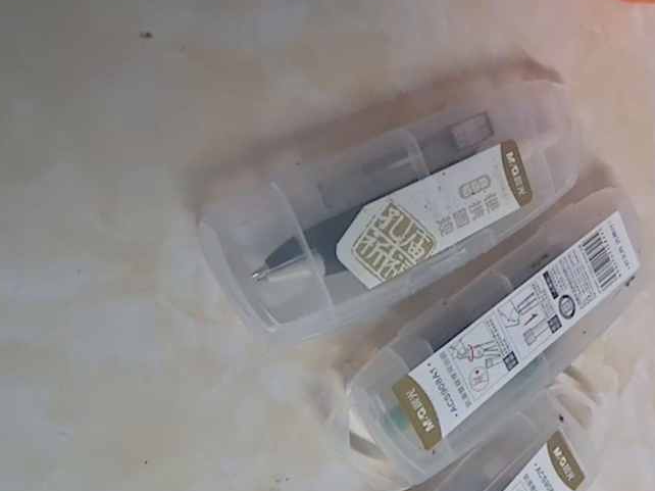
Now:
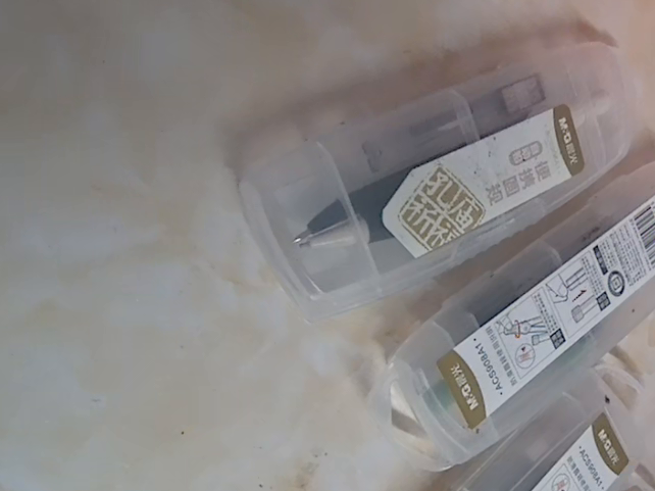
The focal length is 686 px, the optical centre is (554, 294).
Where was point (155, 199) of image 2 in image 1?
[117, 240]
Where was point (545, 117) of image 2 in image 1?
[493, 152]
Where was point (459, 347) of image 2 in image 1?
[414, 372]
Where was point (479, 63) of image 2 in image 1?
[429, 103]
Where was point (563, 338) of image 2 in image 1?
[516, 360]
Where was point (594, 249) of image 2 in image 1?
[544, 275]
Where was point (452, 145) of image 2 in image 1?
[403, 181]
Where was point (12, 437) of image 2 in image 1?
out of view
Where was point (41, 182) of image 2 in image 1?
[7, 227]
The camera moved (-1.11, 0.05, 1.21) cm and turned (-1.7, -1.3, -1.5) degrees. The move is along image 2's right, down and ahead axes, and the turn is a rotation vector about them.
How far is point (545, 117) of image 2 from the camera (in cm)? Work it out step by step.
In image 1: (493, 152)
Lens distortion: small, but non-square pixels can throw off triangulation
Estimated depth ≈ 21.9 cm
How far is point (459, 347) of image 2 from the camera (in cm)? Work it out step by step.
In image 1: (414, 372)
Lens distortion: small
Without the rotation = (414, 372) rotated by (1.7, 1.3, 1.5) degrees = (429, 348)
Shift in x = 429 - 459 = -30 px
Pixels from centre = 429 - 554 = -125 px
Depth = (focal length · move right - pixels from centre · move ahead) / shift = (686 · (-1.11) - (-125) · 1.21) / (-30) = (-761.46 - (-151.25)) / (-30) = -610.21 / (-30) = 20.3 cm
